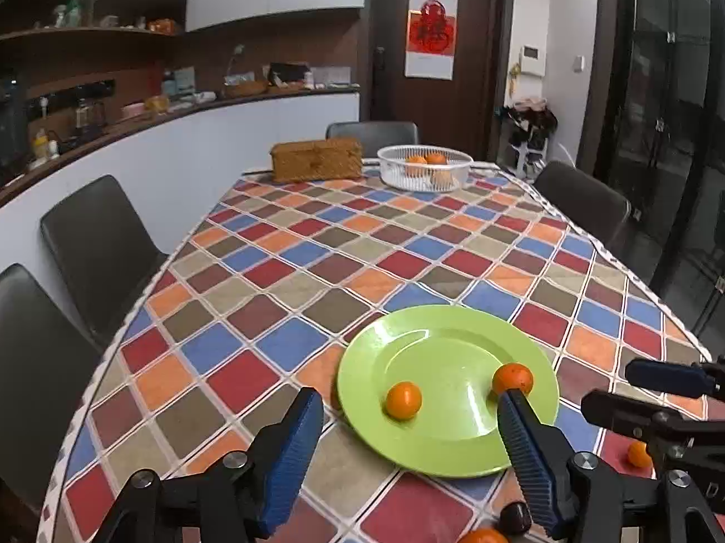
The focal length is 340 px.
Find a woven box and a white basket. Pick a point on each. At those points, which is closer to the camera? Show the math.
Woven box: at (317, 160), depth: about 85.1 cm
White basket: at (425, 167), depth: about 76.3 cm
Depths: 76.3 < 85.1
Answer: white basket
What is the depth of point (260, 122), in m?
1.58
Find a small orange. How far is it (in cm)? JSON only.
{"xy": [638, 454], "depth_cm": 25.1}
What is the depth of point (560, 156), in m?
1.88
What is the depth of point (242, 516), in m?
0.06
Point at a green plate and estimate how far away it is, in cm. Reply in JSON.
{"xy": [448, 340], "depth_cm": 39.0}
